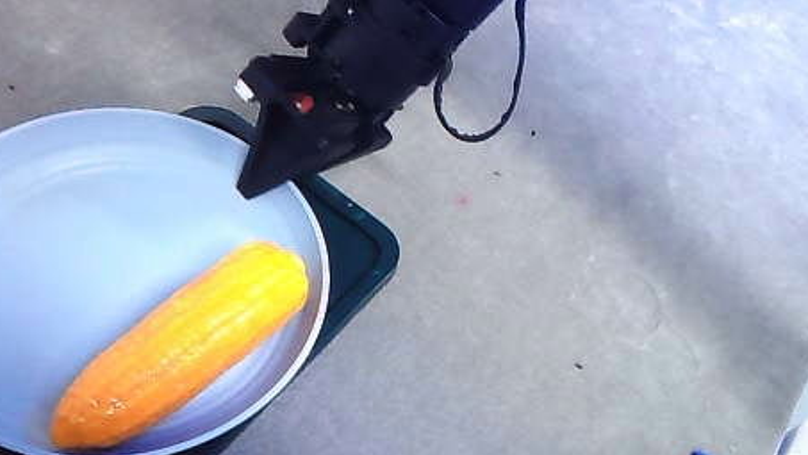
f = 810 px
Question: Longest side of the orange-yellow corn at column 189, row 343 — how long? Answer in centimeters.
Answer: My estimate is 14.6 cm.

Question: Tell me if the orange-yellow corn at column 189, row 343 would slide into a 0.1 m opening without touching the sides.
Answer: yes

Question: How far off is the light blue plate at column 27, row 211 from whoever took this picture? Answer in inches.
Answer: About 17.5 in from the camera.

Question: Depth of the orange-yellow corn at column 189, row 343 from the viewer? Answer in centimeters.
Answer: The orange-yellow corn at column 189, row 343 sits about 39.1 cm away.

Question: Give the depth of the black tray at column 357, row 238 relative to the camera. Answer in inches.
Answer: Its depth is about 19.6 in.

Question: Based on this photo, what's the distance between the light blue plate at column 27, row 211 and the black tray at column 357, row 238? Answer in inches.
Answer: About 7.1 in apart.

